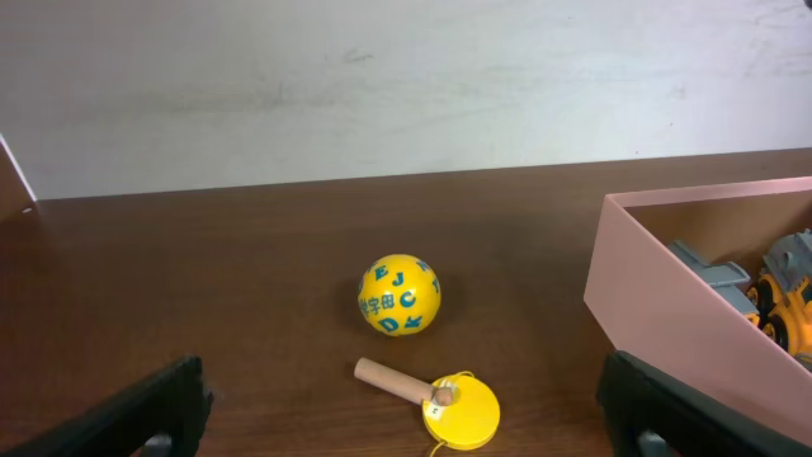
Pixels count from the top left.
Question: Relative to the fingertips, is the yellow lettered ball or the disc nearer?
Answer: The disc

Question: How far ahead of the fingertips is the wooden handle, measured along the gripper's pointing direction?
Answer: ~0.143 m

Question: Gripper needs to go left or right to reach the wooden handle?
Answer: Left

